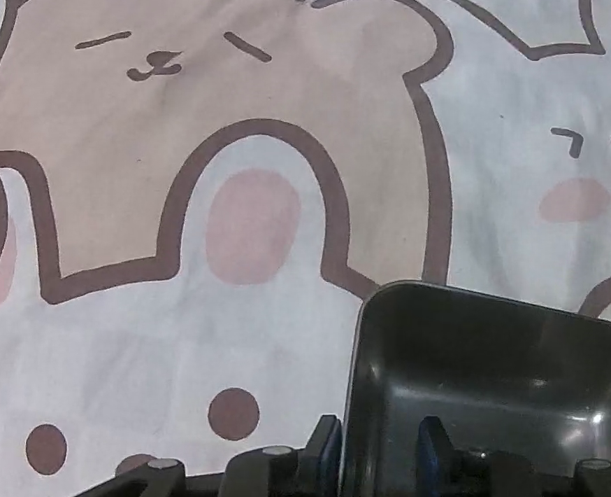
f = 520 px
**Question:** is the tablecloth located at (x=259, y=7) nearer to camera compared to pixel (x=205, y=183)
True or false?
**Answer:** False.

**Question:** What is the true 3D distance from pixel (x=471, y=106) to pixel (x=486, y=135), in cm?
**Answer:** About 2.2 cm.

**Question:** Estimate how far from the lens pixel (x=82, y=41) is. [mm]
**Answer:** About 306 mm.

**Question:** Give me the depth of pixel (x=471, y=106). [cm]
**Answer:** About 28.4 cm.

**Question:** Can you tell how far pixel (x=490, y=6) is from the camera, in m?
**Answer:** About 0.339 m.

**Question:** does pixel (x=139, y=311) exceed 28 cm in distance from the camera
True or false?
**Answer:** False.

